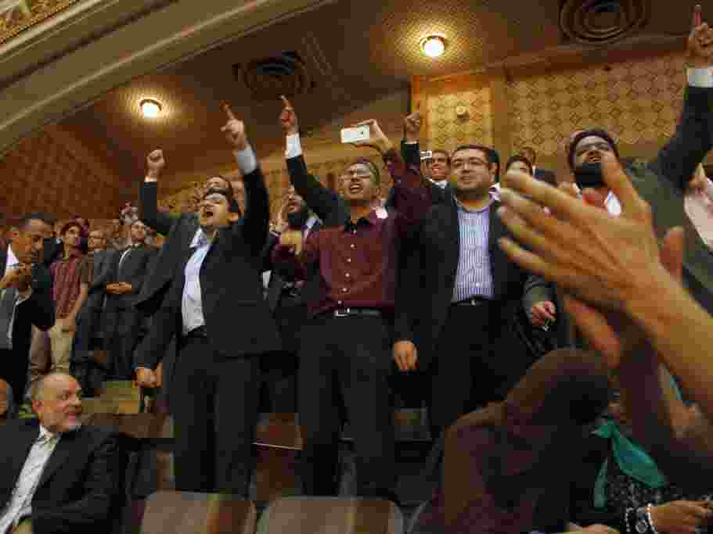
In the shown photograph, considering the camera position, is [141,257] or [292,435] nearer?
[292,435]

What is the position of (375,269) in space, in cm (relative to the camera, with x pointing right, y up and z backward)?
(7, -1, -250)

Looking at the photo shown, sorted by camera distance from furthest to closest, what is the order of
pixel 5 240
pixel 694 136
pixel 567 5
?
pixel 567 5 → pixel 5 240 → pixel 694 136

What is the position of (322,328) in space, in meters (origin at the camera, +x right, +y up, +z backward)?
(-0.12, -0.22, -2.38)

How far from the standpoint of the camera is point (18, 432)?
2.57 m

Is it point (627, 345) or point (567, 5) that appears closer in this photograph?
point (627, 345)

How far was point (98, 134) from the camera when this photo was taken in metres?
7.65

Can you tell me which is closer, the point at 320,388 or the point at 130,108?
the point at 320,388

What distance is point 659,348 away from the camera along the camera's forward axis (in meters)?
0.69

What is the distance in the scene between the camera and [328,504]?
1913 millimetres

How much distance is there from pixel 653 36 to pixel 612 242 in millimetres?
6751

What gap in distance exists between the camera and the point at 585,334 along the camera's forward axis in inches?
30.9

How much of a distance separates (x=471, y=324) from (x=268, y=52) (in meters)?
5.08

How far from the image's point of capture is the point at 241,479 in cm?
224

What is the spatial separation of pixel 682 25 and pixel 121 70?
17.0ft

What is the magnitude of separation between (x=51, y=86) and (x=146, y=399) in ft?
11.2

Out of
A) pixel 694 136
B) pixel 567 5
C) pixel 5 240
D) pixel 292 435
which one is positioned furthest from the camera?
pixel 567 5

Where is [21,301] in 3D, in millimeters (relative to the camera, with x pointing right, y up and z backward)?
(-1552, -160, -3078)

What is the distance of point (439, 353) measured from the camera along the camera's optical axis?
2336 mm

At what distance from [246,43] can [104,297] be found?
3.23 meters

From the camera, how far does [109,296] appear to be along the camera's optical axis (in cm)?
443

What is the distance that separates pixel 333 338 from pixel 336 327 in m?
0.04

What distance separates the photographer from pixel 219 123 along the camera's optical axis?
24.9 feet
